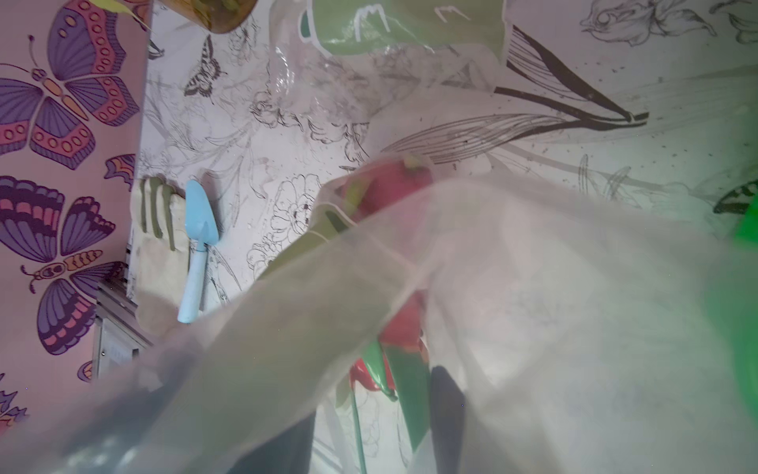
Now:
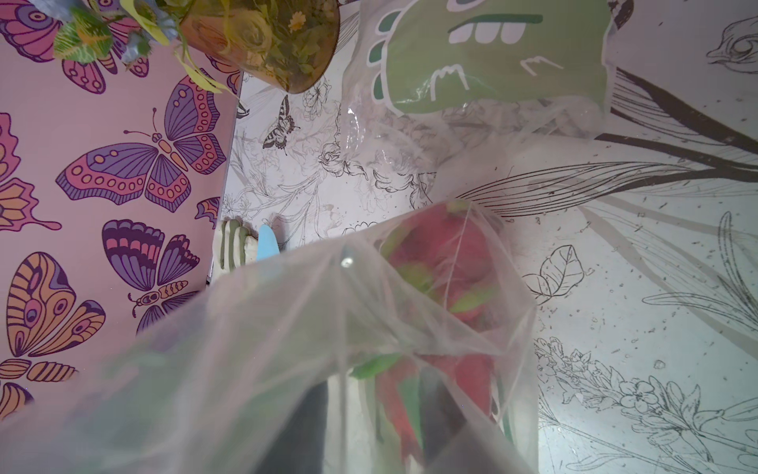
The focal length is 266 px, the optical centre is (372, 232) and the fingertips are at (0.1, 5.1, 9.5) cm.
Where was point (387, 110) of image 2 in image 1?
[317, 51]
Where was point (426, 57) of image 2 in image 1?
out of view
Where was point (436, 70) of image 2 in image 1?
[359, 8]
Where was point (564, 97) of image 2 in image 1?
[468, 44]
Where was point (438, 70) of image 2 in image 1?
[361, 9]
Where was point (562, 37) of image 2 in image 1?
out of view
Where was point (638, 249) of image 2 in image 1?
[527, 186]
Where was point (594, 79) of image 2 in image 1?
[494, 32]
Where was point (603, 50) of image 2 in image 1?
[503, 7]
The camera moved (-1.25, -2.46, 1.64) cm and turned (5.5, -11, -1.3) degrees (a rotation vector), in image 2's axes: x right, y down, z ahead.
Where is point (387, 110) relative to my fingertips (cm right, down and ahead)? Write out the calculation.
Match in image 1: (317, 51)
Lens distortion: small, but non-square pixels can throw off triangulation
Estimated depth ≈ 21.3 cm
Right of the camera ≈ 1.3 cm
Down from the camera ≈ -9.1 cm
Offset = (right, down, depth) - fingertips = (1.3, -9.1, 21.3) - (0.1, 5.1, 9.5) = (1.2, -14.2, 11.8) cm
Would closing now pinch that exact spot? no
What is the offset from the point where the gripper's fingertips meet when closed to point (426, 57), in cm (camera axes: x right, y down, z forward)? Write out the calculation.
Match in image 1: out of view, so can't triangulate
Estimated depth ≈ 19.0 cm
Right of the camera ≈ 3.9 cm
Down from the camera ≈ -11.7 cm
Offset = (right, down, depth) - fingertips = (3.9, -11.7, 19.0) - (0.1, 5.1, 9.5) = (3.8, -16.8, 9.5) cm
Would closing now pinch that exact spot? no
